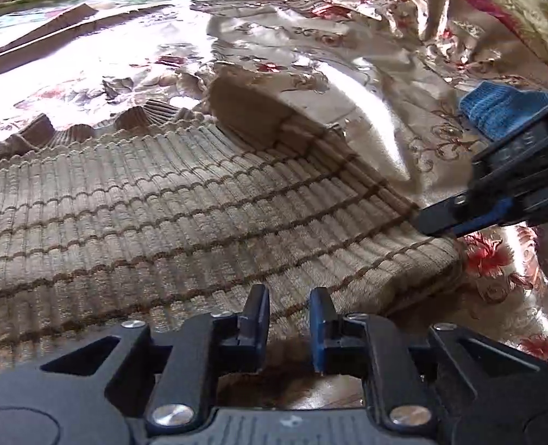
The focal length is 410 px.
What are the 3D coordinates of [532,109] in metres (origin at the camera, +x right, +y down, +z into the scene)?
(0.328, -0.141, 0.425)

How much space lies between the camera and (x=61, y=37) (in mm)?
582

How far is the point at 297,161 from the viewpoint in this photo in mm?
295

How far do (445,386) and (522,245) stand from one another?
0.22 metres

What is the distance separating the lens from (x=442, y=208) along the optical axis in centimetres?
20.7

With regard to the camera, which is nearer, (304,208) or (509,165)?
(509,165)

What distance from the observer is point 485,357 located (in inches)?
3.13

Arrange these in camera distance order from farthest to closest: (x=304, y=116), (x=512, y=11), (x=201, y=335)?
(x=512, y=11) > (x=304, y=116) > (x=201, y=335)

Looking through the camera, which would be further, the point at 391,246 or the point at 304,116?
the point at 304,116

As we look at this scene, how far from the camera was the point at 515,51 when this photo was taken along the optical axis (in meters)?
0.59

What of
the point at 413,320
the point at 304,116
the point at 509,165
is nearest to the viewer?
the point at 509,165

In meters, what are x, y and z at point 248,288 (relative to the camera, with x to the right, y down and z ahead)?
(-0.013, 0.034, 0.208)

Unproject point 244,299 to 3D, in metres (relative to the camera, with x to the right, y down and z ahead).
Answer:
(-0.015, 0.039, 0.202)

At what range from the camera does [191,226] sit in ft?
0.76

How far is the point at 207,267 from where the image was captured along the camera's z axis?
214 mm

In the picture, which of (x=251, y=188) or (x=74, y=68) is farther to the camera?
(x=74, y=68)

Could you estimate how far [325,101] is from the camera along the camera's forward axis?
0.43m

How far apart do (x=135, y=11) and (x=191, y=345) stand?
0.86m

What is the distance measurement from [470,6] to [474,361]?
0.80 m

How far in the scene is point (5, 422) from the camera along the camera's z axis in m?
0.05

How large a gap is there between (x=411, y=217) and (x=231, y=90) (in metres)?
0.17

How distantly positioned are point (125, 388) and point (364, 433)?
47 millimetres

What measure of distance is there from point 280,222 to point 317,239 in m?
0.03
